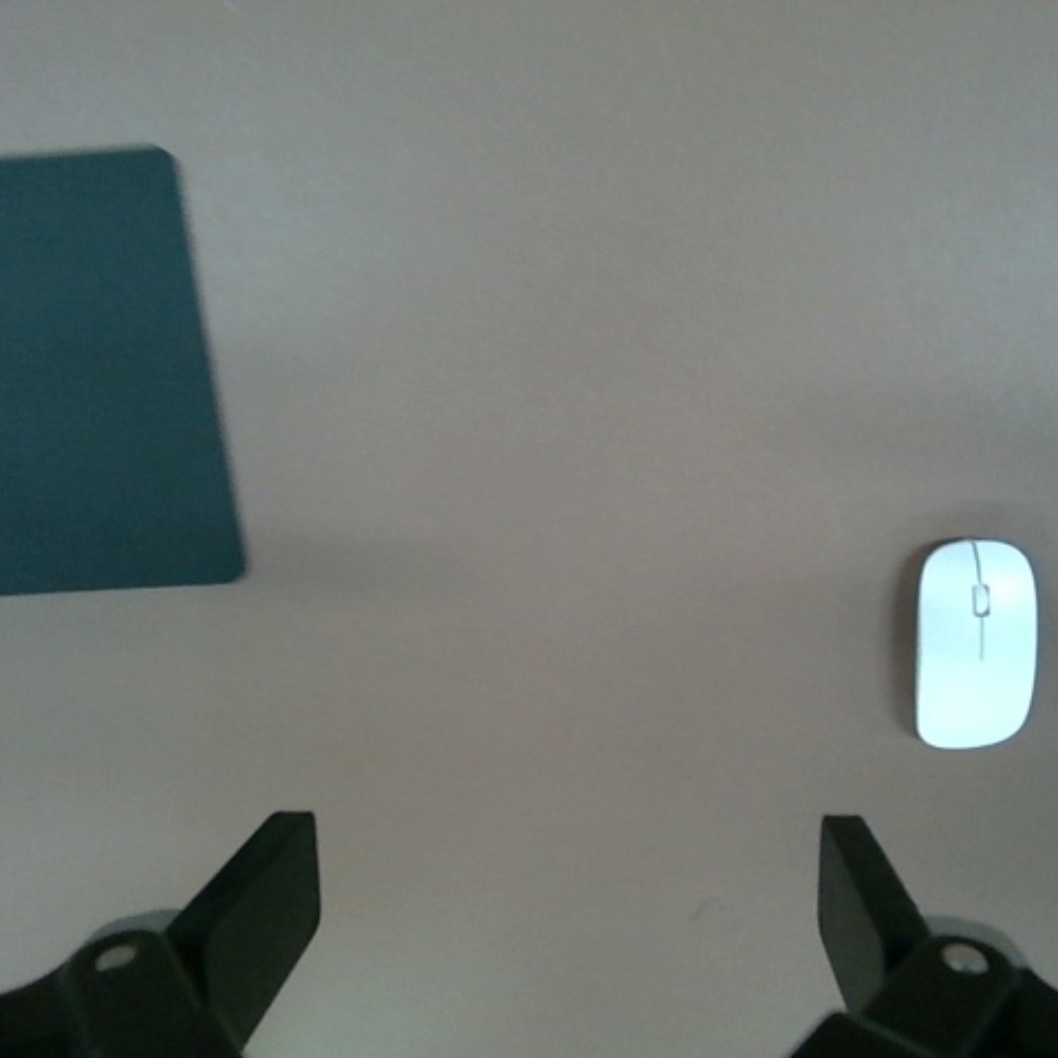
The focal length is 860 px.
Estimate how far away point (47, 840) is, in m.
0.470
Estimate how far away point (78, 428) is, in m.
0.413
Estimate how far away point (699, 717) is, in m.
0.450
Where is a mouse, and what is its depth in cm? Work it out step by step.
Location: (975, 642)
Edges: (977, 541), (977, 746)
Apparent size = 746 − 541 = 205 px
Actual size ≈ 10.7 cm
Depth = focal length × actual size ÷ apparent size = 860 × 10.7 ÷ 205 = 44.9 cm
